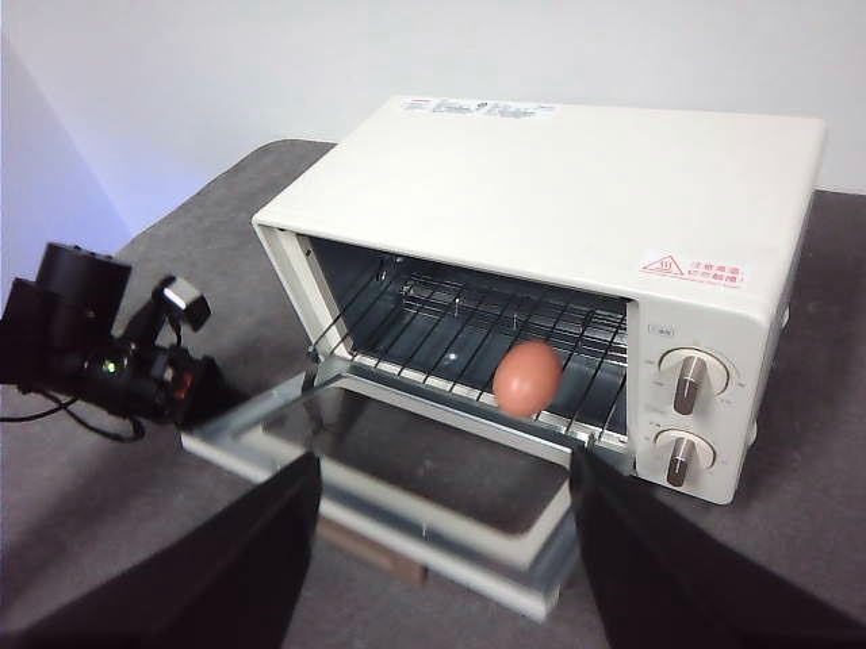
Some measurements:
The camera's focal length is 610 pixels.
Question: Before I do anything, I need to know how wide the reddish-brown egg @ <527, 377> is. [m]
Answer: About 0.044 metres.

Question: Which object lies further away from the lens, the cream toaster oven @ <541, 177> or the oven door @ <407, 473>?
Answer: The more distant is the oven door.

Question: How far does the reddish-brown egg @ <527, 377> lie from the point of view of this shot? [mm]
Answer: 428 millimetres, roughly.

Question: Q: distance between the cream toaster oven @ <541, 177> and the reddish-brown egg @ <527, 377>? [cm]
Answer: My estimate is 14.0 centimetres.

